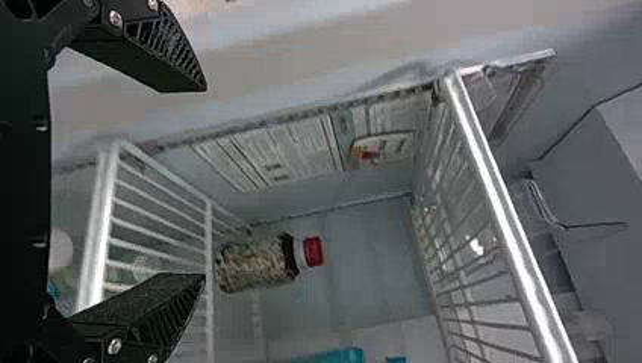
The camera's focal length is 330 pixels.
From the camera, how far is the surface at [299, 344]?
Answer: 504 millimetres
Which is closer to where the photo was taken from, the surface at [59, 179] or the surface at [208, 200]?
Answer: The surface at [59, 179]
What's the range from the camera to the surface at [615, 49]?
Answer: 285 millimetres
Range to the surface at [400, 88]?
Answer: 285 millimetres
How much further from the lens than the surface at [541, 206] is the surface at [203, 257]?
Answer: 180 millimetres
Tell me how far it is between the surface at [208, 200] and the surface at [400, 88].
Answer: 275 millimetres
